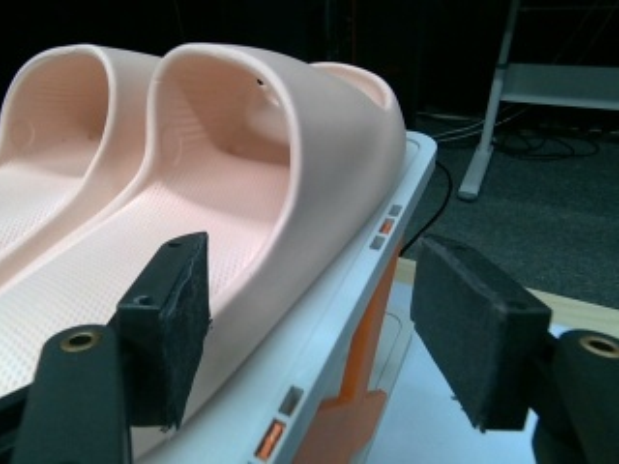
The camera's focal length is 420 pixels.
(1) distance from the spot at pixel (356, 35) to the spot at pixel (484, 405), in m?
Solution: The segment joining the spot at pixel (356, 35) and the spot at pixel (484, 405) has a length of 1.940 meters.
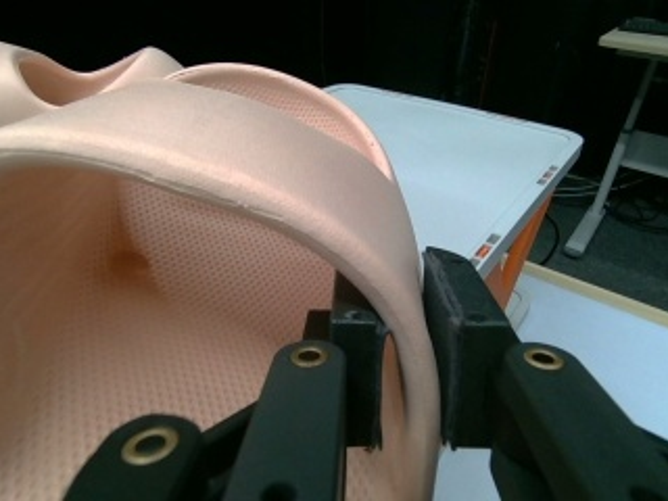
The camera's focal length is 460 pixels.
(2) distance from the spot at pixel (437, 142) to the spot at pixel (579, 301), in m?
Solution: The segment joining the spot at pixel (437, 142) and the spot at pixel (579, 301) has a length of 0.246 meters.
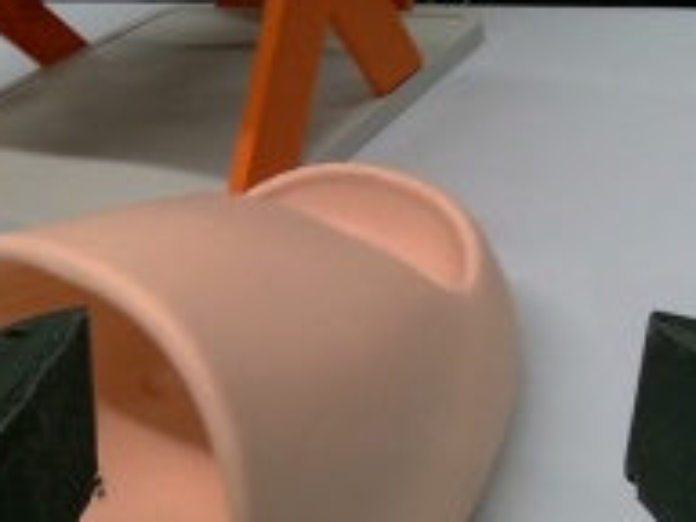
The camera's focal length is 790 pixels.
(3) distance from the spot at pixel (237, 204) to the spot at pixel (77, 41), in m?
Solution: The segment joining the spot at pixel (237, 204) and the spot at pixel (77, 41) has a length of 0.362 meters.
